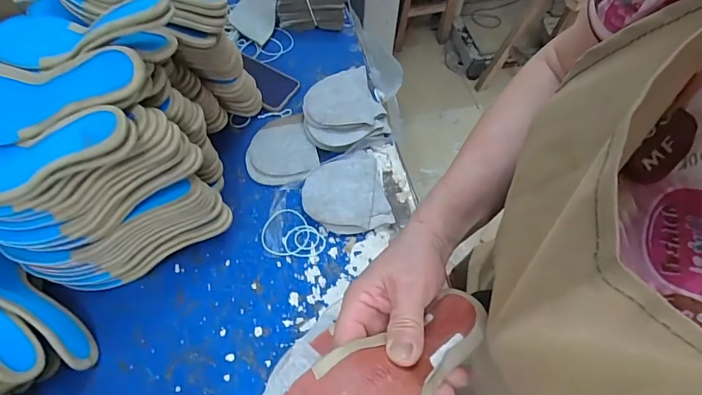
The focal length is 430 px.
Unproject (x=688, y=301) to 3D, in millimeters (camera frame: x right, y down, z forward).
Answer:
(138, 42, 174)

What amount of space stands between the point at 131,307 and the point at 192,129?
23.4 cm

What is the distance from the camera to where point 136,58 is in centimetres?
41.4

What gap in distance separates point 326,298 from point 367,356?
304mm

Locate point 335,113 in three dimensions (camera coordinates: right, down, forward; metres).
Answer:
(-0.024, -0.131, 0.661)

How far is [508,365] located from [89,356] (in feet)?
1.534

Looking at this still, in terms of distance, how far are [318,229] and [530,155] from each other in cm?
37.5

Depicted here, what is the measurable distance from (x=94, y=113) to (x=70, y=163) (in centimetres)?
5.4

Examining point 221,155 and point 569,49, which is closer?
point 569,49

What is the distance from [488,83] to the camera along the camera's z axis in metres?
1.647

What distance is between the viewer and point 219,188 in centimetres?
59.9

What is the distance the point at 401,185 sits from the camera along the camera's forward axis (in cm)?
64.7

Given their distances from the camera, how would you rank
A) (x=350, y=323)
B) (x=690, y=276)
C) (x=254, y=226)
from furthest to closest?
(x=254, y=226)
(x=350, y=323)
(x=690, y=276)

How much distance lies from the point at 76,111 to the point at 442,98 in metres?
1.361

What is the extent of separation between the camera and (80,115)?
0.424 meters

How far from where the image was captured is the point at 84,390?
47.9 cm

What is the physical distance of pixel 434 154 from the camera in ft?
4.817

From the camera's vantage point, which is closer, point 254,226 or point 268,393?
point 268,393

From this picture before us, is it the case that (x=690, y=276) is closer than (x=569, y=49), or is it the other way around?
(x=690, y=276)

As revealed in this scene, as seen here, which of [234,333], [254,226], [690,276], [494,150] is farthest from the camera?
[254,226]

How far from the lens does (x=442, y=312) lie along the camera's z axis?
1.087 feet

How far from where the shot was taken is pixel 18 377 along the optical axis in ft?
1.401

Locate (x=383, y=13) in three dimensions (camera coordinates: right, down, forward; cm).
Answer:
(10.5, -60.4, 139.9)
